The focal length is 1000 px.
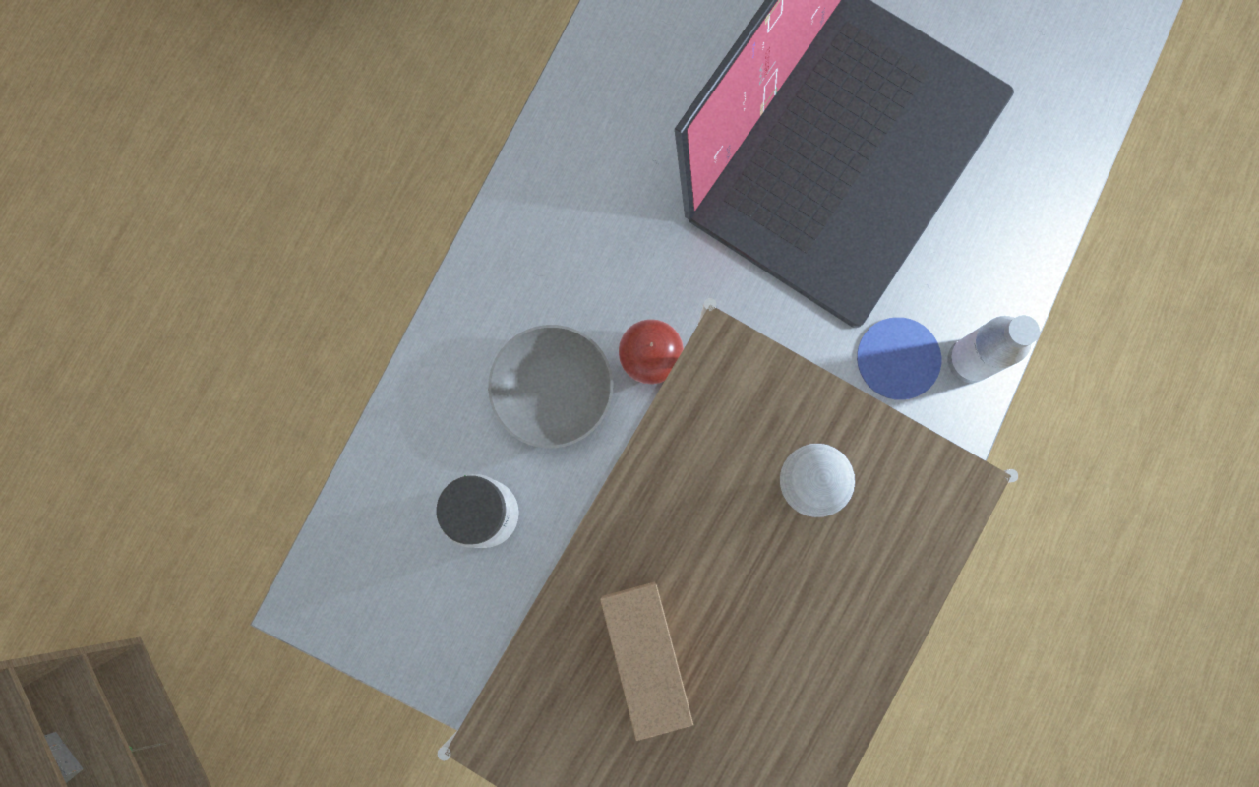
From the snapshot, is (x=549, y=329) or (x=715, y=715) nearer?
(x=715, y=715)

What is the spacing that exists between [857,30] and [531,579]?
0.733 m

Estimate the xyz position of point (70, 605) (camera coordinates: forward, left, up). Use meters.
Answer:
(1.883, 1.055, -0.400)

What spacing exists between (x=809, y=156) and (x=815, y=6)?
0.160 meters

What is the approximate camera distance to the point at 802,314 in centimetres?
112.5

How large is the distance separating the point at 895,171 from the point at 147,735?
1.636 m

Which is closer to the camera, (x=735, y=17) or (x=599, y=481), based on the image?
(x=599, y=481)

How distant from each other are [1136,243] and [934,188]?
108.0 cm

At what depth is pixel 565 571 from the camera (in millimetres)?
789

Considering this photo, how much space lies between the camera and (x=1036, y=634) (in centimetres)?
186.9

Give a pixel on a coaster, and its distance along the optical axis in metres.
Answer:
(899, 358), 1.113 metres

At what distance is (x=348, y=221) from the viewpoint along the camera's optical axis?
6.558 ft

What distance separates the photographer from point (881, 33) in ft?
3.821

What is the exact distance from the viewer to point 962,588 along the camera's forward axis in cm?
188.3

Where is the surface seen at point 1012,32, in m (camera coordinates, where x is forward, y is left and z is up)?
(1.177, -0.452, 0.425)

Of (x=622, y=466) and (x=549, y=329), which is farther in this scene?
(x=549, y=329)

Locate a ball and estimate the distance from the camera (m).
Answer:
[816, 480], 0.744 m

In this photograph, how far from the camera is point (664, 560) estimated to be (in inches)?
31.11

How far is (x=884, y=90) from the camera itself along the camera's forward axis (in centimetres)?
115.2
